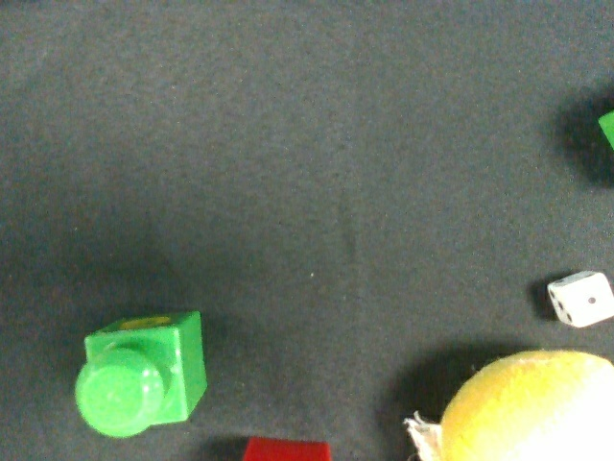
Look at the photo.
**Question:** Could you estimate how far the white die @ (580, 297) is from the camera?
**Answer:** about 21.3 centimetres

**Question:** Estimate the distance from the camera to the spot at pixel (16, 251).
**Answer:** about 23.1 centimetres

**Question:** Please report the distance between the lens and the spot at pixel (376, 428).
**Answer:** about 23.1 centimetres

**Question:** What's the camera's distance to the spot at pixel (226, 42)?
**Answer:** about 22.9 centimetres

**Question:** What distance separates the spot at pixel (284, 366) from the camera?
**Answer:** about 23.1 centimetres

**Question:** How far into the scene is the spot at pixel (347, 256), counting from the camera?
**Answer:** about 23.0 centimetres

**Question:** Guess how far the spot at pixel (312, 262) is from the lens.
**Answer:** about 23.0 centimetres

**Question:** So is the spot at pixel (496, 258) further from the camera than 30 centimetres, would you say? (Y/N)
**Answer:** N

